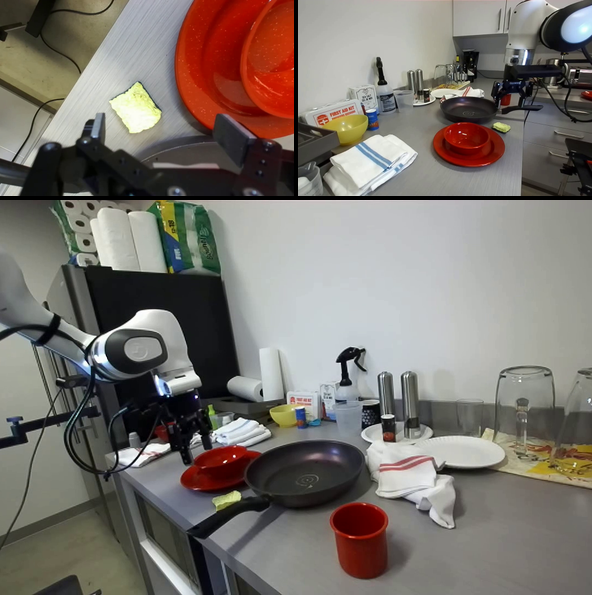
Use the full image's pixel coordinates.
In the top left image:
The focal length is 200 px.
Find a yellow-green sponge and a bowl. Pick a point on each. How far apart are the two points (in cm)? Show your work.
Yellow-green sponge: pixel (136, 109), depth ≈ 28.0 cm
Bowl: pixel (273, 54), depth ≈ 25.8 cm
Difference in the image plane ≈ 18.9 cm
Depth difference = 28.0 - 25.8 = 2.2 cm
Total distance = sqrt(difference in the image plane^2 + depth difference^2) = sqrt(18.9^2 + 2.2^2) = 19.0 cm
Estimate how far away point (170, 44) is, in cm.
25.8
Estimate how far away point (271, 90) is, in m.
0.261
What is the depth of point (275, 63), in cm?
26.3
